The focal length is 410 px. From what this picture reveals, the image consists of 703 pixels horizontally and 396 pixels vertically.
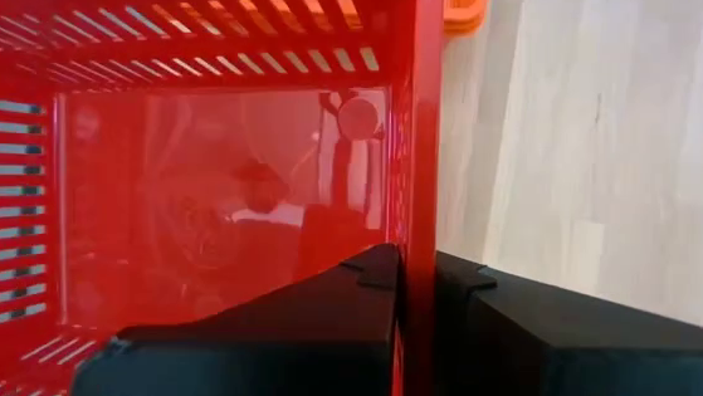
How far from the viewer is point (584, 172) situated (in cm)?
33.7

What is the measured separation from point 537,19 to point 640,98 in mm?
109

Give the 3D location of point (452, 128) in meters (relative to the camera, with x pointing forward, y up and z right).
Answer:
(0.360, 0.062, 0.090)

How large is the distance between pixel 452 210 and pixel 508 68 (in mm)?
135

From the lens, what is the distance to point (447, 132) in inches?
14.18

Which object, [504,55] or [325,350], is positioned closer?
[325,350]

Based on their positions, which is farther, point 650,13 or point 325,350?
point 650,13

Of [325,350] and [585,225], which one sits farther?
[585,225]

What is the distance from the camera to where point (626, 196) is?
0.330 meters

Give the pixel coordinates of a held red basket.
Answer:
(195, 151)

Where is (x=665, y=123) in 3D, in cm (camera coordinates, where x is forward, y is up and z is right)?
(32.6, 6.1, 26.0)

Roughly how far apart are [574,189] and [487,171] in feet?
0.239

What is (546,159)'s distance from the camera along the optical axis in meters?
0.343

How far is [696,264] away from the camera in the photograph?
31.8cm

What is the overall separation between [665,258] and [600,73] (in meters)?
0.162

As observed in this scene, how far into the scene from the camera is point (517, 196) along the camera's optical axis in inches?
13.64

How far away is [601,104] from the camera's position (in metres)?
0.336

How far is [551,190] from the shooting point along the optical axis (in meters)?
0.341
